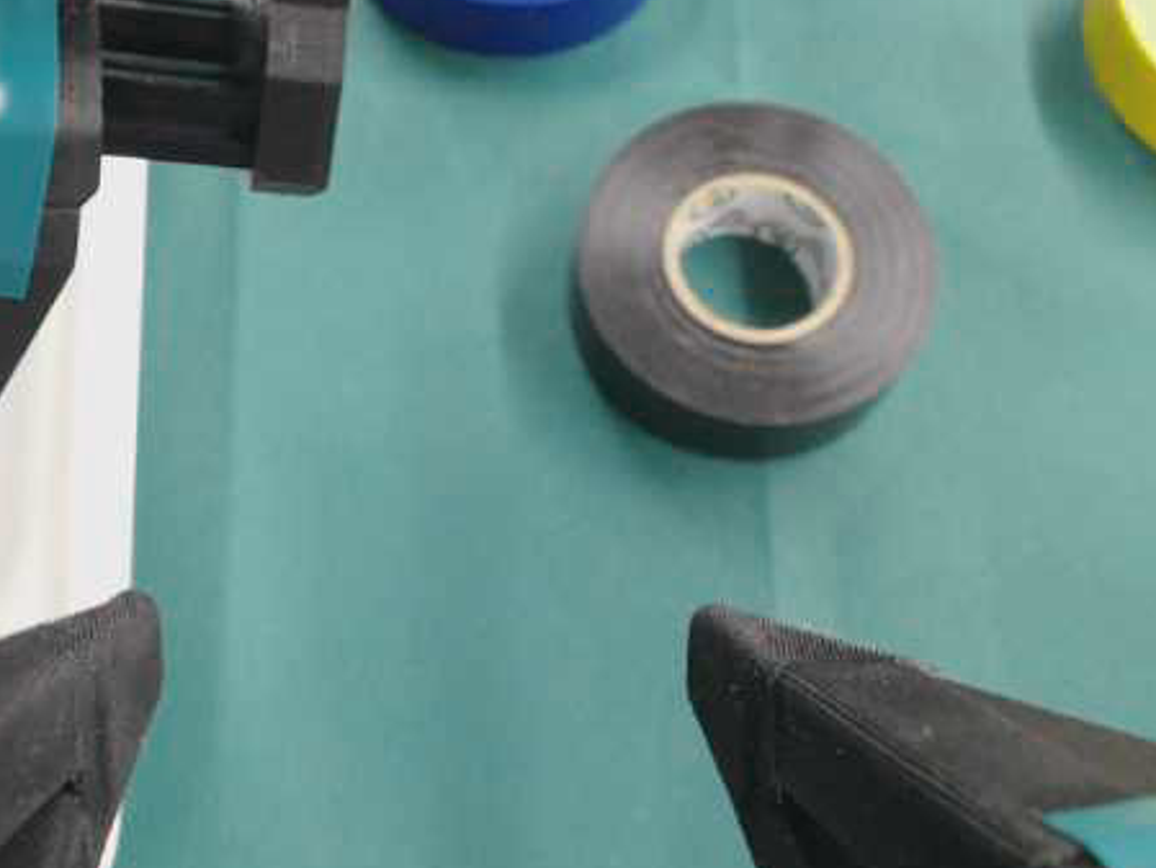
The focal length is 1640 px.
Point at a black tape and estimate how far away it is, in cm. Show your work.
Pixel: (709, 390)
Edges: (579, 246), (930, 316)
Apparent size = √((930 − 579)² + (316 − 246)²) = 358 px
Physical size ≈ 6.9 cm
Depth = focal length × physical size / apparent size = 1640 × 6.9 / 358 = 31.6 cm
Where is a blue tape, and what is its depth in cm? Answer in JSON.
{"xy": [467, 3], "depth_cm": 33.9}
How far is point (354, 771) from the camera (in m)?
0.300
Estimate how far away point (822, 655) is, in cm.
13.7
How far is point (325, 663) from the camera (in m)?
0.307
